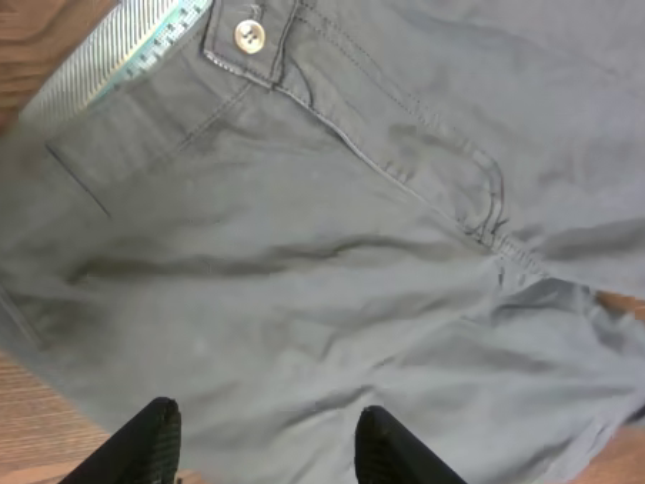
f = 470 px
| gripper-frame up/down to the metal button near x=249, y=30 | 7 centimetres up. |
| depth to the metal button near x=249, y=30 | 23 centimetres. |
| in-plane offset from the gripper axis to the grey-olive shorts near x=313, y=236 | It's 3 centimetres right and 4 centimetres down. |
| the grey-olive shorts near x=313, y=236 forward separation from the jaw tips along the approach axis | 19 centimetres. |
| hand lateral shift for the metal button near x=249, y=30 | 1 centimetre left. |
